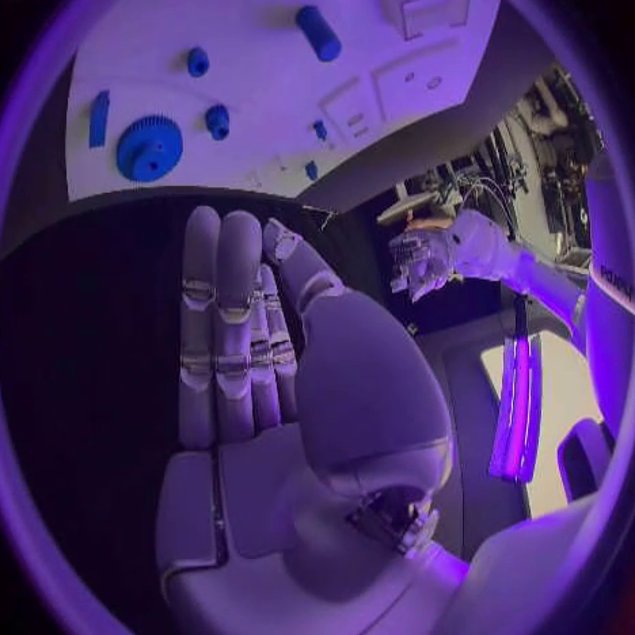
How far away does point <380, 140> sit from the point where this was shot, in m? 0.261 m
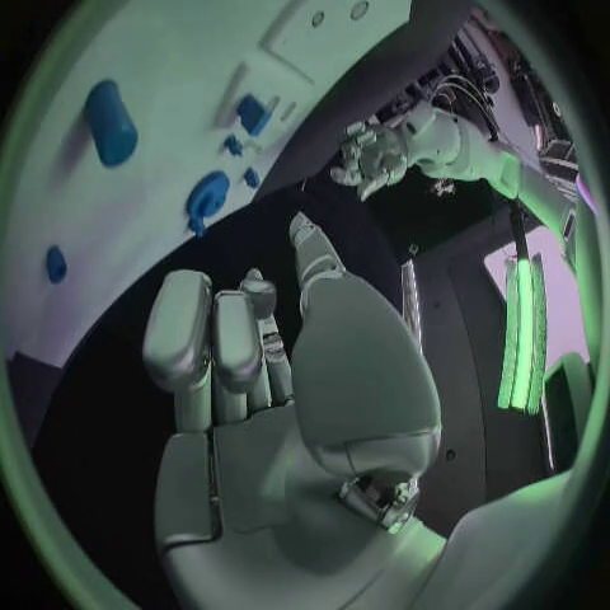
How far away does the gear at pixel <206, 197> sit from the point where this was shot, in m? 0.165 m
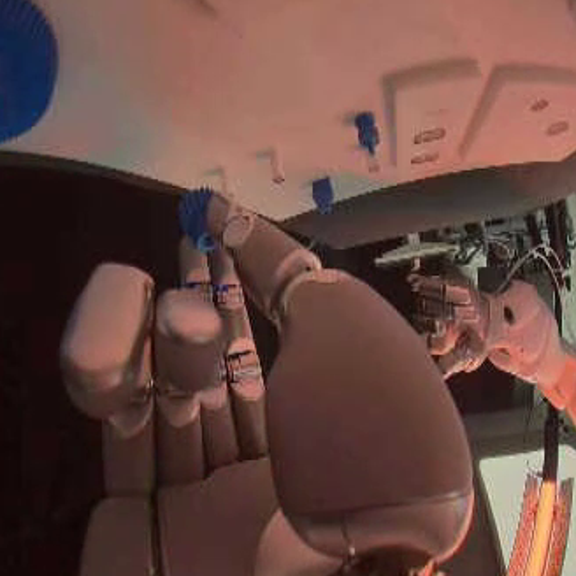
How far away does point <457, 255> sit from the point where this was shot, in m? 1.262 m
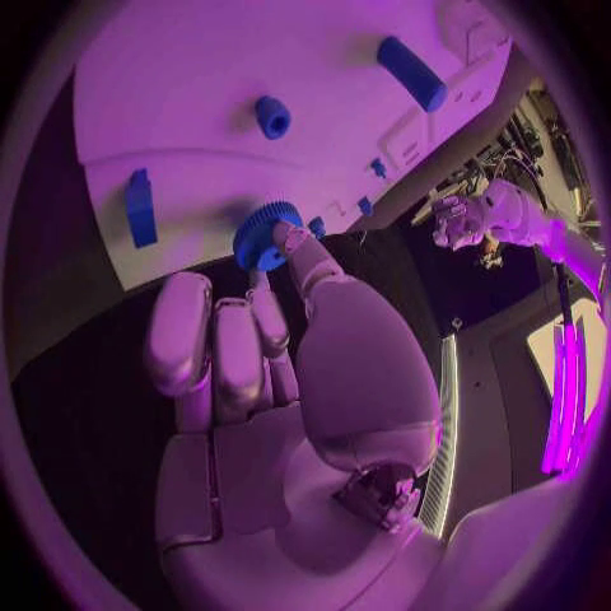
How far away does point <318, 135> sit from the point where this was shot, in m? 0.095 m
